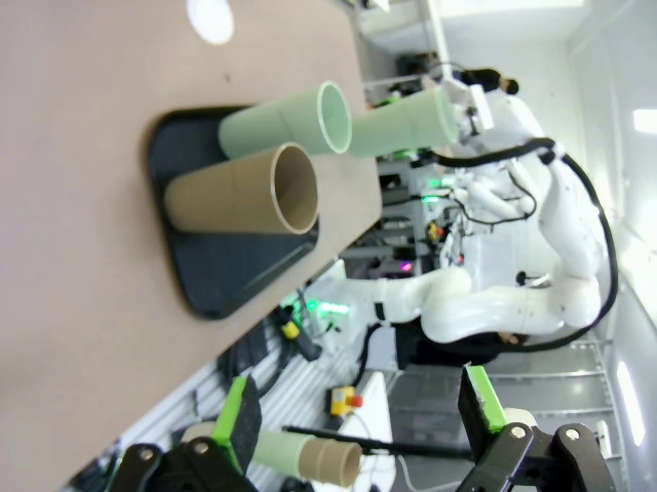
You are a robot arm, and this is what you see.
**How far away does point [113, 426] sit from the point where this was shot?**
12.3 inches.

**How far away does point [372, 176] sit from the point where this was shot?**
39.0 inches.

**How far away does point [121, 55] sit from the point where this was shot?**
12.7 inches.

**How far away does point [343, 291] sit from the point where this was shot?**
38.9 inches.

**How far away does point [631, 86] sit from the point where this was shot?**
104.7 inches.

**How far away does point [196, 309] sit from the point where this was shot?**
16.5 inches.

